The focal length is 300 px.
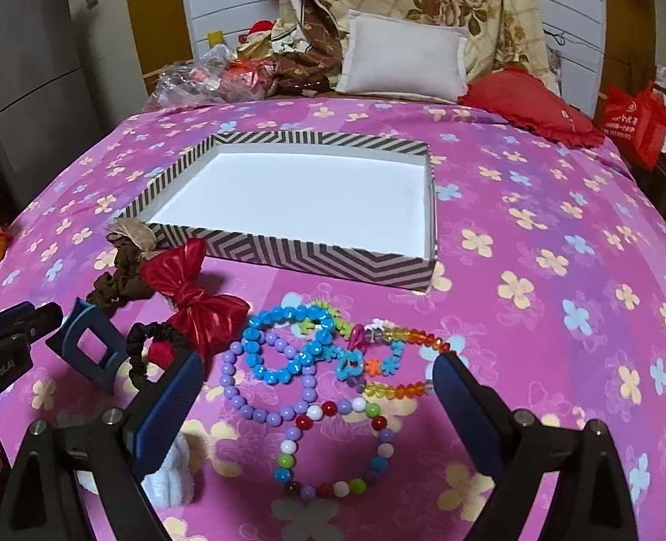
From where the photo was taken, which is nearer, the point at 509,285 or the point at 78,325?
the point at 78,325

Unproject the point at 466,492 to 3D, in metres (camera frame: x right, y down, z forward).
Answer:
(0.082, 0.131, 0.129)

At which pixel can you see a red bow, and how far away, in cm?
(192, 297), 20.3 cm

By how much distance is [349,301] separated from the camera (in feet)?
0.768

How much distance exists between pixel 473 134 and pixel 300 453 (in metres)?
0.573

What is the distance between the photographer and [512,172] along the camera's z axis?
0.385 m

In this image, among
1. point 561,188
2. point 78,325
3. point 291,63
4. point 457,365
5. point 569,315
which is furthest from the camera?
point 291,63

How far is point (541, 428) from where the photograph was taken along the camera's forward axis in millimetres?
59

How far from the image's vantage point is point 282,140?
1.318 ft

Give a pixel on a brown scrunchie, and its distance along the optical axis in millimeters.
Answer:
(119, 285), 228 millimeters

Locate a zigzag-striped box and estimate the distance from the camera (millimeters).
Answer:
(310, 253), 233 millimeters

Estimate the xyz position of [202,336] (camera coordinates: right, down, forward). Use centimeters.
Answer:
(-9.1, 4.7, 19.4)

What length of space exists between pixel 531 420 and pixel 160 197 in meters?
0.413

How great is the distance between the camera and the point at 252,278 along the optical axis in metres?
0.253

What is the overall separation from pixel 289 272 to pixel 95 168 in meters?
0.625

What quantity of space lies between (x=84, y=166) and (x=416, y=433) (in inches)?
33.08

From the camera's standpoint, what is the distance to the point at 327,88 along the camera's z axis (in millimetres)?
830

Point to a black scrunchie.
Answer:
[143, 351]

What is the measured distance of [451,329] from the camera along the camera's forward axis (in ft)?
0.693

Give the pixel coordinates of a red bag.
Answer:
(633,126)

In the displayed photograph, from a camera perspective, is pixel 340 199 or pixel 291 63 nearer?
pixel 340 199

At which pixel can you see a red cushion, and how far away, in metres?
(525, 106), 0.547 metres

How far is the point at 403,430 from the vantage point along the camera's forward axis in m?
0.162
